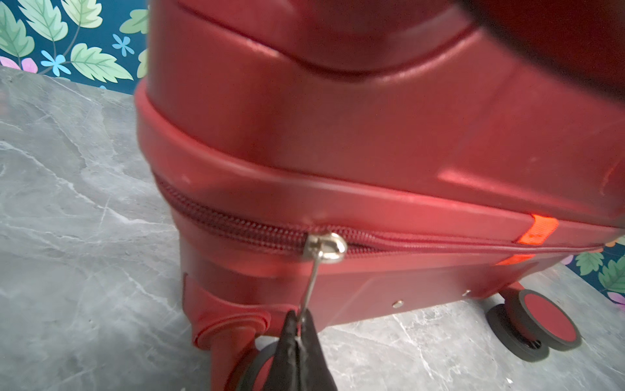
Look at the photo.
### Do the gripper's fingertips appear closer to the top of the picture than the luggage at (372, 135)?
No.

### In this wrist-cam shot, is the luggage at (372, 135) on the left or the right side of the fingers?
To line up with the luggage at (372, 135), the gripper must shift right.

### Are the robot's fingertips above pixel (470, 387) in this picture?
Yes.

